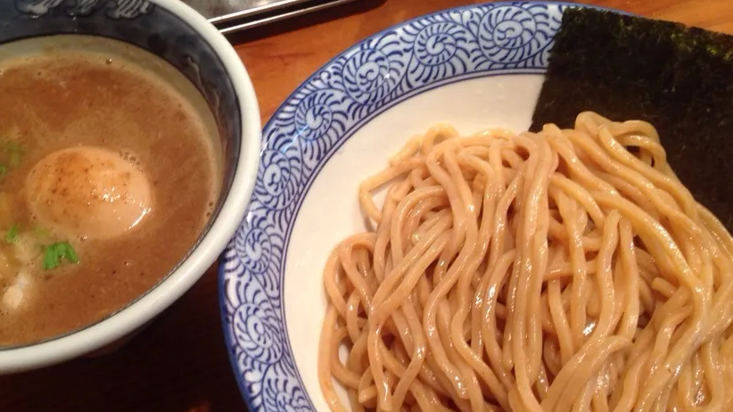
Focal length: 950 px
Query: In this picture, how far from the camera is point [39, 171]? Round it. Write numbers in words.
Result: Thirty-six centimetres
Query: depth of the soft-boiled egg half
Round it. Write numbers in words.
Result: Thirty-five centimetres
Query: Camera distance of point [560, 296]? Round it. Write numbers in words.
Result: Thirty-seven centimetres
Query: Could you estimate how far point [683, 395] is from the camera? Round it. Write numbers in words.
Result: Thirty-six centimetres
Query: the depth at point [721, 306]? Round it. Write numbers in words.
Result: Thirty-six centimetres
